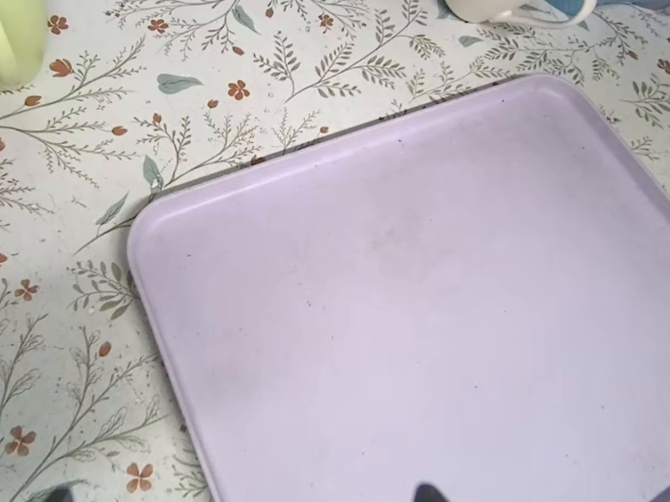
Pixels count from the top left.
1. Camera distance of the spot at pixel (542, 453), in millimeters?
325 mm
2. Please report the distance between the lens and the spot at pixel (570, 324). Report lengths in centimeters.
36.8 cm
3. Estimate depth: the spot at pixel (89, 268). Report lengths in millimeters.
281 mm
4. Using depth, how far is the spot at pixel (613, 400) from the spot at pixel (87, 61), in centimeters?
40.3 cm
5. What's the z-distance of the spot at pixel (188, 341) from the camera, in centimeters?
28.1 cm
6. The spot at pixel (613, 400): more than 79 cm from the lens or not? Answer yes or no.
No
